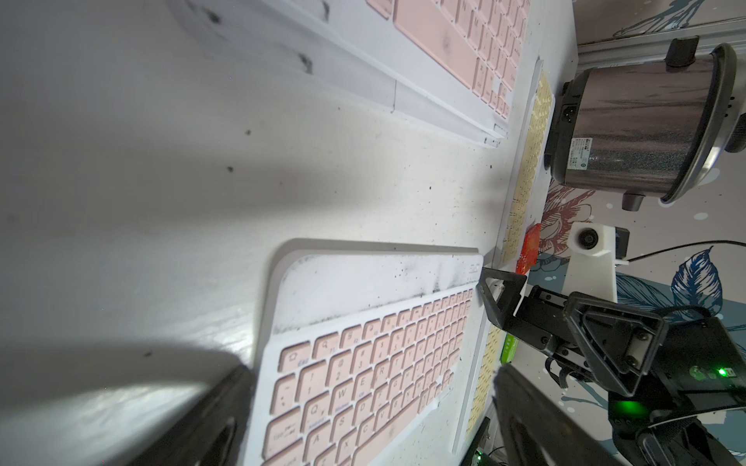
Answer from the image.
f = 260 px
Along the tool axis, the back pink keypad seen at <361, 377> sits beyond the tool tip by 29 mm.
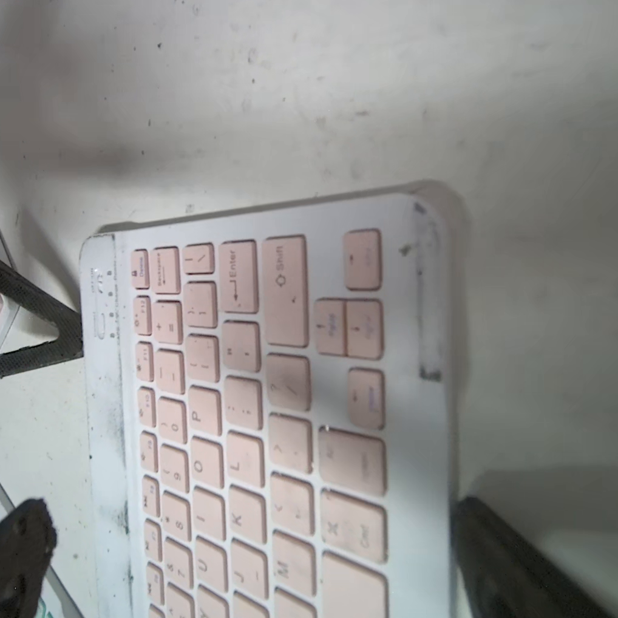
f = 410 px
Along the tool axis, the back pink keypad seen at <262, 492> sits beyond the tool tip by 27 mm.
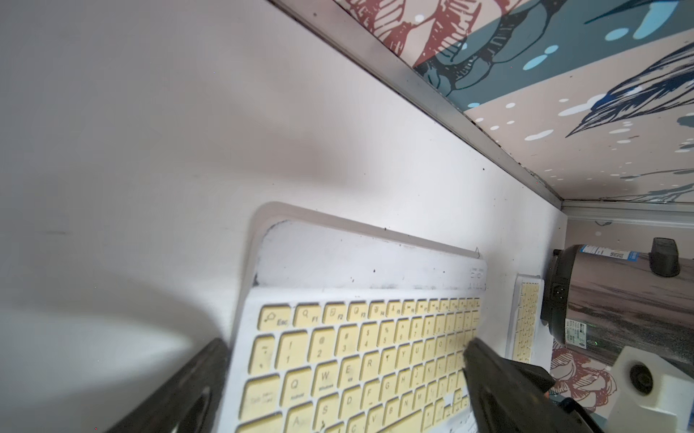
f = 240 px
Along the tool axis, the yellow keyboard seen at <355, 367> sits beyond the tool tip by 24 mm.
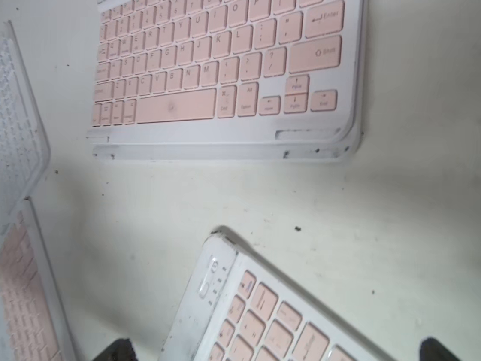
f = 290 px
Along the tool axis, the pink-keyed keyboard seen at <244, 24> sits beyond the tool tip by 145 mm.
